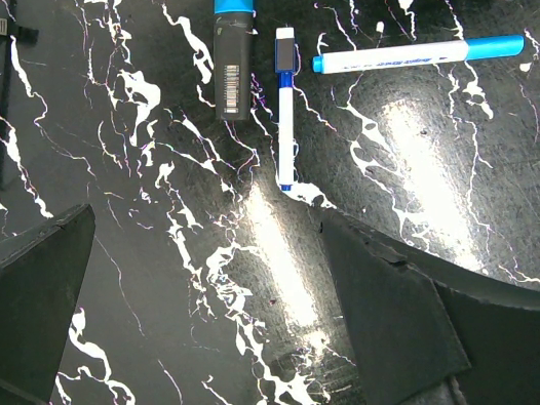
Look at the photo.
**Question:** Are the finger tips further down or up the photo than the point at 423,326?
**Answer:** up

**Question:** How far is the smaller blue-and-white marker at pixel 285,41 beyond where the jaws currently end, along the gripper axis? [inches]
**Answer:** 6.1 inches

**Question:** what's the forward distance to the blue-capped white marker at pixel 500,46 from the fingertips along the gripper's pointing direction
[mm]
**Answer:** 130 millimeters

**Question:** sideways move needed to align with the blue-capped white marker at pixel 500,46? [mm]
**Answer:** 176 millimeters right

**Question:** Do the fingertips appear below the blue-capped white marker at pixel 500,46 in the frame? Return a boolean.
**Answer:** true

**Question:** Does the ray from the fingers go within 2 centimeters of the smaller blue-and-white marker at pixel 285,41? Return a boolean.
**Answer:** false

